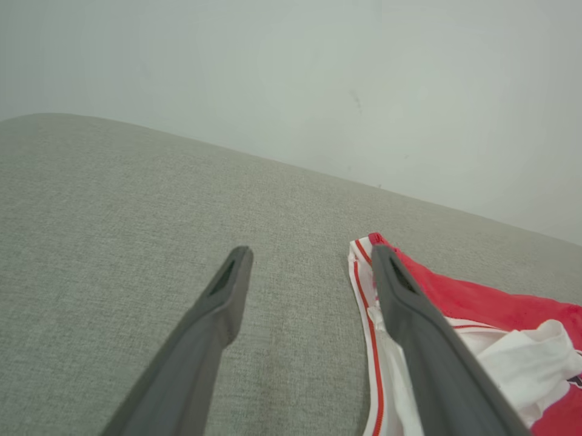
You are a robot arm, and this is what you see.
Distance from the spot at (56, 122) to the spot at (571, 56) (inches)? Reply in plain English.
The spot at (571, 56) and the spot at (56, 122) sit about 36.2 in from each other.
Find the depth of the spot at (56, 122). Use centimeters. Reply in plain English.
The spot at (56, 122) sits 36.9 cm from the camera.
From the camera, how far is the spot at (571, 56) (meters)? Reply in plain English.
From the viewpoint of this photo, the spot at (571, 56) is 0.572 m away.
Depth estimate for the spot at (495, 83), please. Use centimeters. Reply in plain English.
From where the picture was taken, the spot at (495, 83) is about 60.2 cm away.
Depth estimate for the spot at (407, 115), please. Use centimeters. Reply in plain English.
In camera coordinates, the spot at (407, 115) has a depth of 63.7 cm.
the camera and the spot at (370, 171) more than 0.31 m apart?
yes
